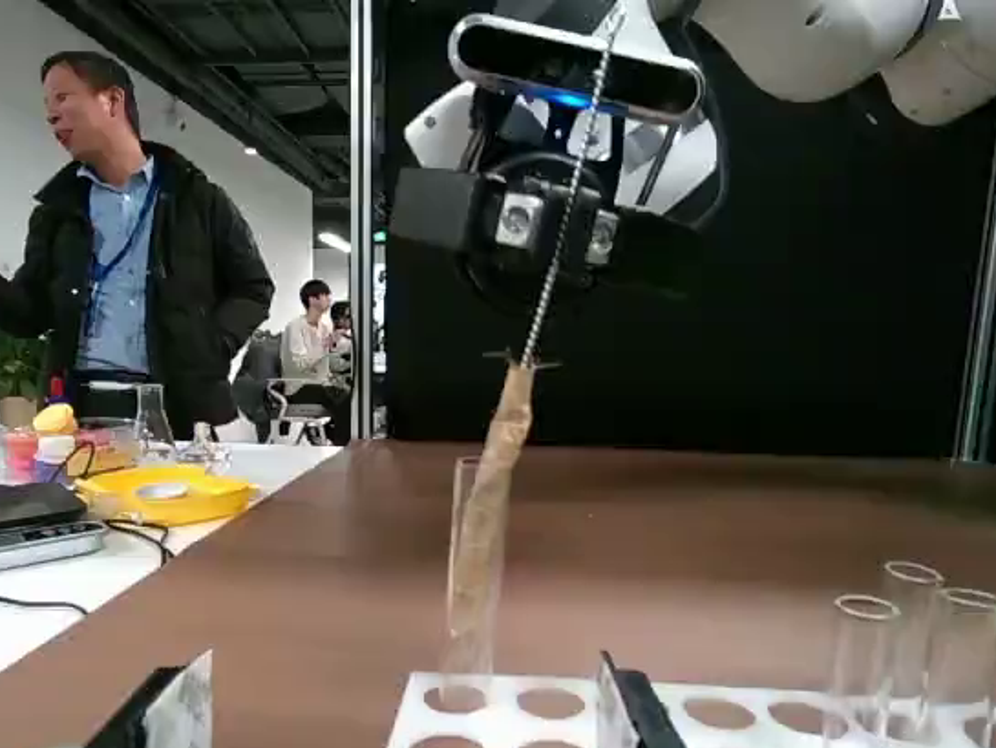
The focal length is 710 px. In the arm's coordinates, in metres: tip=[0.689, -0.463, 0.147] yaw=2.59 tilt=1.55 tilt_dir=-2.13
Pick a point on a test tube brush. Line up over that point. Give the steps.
Test tube brush: pixel (488, 483)
Going straight down, the gripper lands: below the picture
Error right in the picture ~ 0.022 m
Error up in the picture ~ 0.082 m
Picture right, in the arm's axes = (cos(yaw), sin(yaw)) = (cos(2.59), sin(2.59)) = (-0.852, 0.524)
Picture up, in the arm's axes = (-sin(yaw), cos(yaw)) = (-0.524, -0.852)
Move = error right * picture right + error up * picture up = 0.022 * (-0.852, 0.524) + 0.082 * (-0.524, -0.852) = (-0.062, -0.058) m
Goal = tip + move = (0.689, -0.463) + (-0.062, -0.058) = (0.627, -0.521) m
Length of the move = sqrt((-0.062)**2 + (-0.058)**2) = 0.085 m
Lined up before moving (within 0.02 m)? 0.085 >= 0.02, so no
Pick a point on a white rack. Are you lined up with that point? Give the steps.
White rack: pixel (768, 723)
Going straight down, the gripper lands: below the picture
Error right in the picture ~ 0.115 m
Error up in the picture ~ 0.071 m
Picture right, in the arm's axes = (cos(yaw), sin(yaw)) = (cos(2.59), sin(2.59)) = (-0.852, 0.524)
Picture up, in the arm's axes = (-sin(yaw), cos(yaw)) = (-0.524, -0.852)
Move = error right * picture right + error up * picture up = 0.115 * (-0.852, 0.524) + 0.071 * (-0.524, -0.852) = (-0.135, 0.000) m
Goal = tip + move = (0.689, -0.463) + (-0.135, 0.000) = (0.554, -0.463) m
Length of the move = sqrt((-0.135)**2 + 0.000**2) = 0.135 m
Lined up (within 0.02 m)? 0.135 >= 0.02, so no
